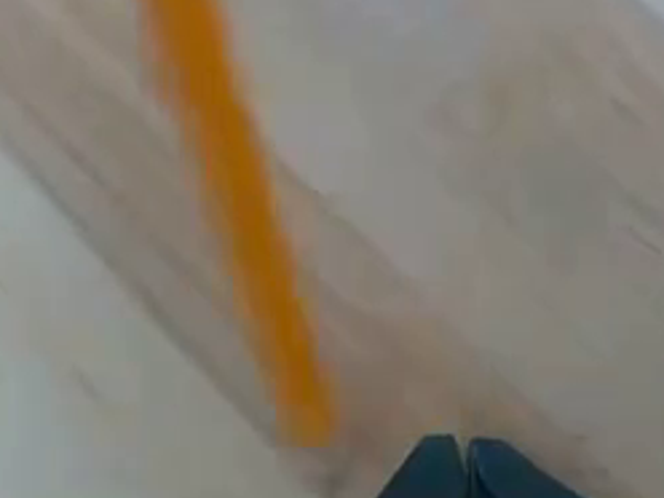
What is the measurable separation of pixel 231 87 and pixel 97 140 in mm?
29

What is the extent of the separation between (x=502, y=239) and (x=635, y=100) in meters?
0.023

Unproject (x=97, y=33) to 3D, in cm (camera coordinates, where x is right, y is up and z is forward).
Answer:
(-3.8, 3.5, 14.8)

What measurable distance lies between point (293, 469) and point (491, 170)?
0.170 feet

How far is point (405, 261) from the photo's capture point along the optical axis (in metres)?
0.116

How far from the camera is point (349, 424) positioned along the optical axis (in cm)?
12.0

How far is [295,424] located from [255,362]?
1.1 cm

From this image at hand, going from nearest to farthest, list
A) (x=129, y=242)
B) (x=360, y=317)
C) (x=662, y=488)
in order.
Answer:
(x=662, y=488)
(x=360, y=317)
(x=129, y=242)

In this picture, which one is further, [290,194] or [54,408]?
[54,408]

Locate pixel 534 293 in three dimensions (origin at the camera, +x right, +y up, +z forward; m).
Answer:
(0.025, -0.005, 0.106)

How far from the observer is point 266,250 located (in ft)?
0.422

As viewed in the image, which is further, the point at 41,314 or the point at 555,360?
the point at 41,314

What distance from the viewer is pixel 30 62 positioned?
0.157 meters

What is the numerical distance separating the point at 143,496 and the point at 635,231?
8.9 cm

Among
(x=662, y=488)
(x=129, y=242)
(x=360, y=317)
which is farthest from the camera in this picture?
(x=129, y=242)

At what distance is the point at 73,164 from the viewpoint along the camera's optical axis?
0.151 metres

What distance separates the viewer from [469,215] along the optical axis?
0.111 meters

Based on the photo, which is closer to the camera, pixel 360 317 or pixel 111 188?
pixel 360 317

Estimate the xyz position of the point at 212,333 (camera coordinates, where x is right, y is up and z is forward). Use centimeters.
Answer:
(-1.8, -1.3, 13.4)

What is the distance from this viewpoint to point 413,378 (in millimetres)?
115

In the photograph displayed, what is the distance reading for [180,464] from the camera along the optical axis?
0.451 ft

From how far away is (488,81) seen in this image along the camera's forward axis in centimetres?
11.0

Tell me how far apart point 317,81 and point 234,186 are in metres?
0.020
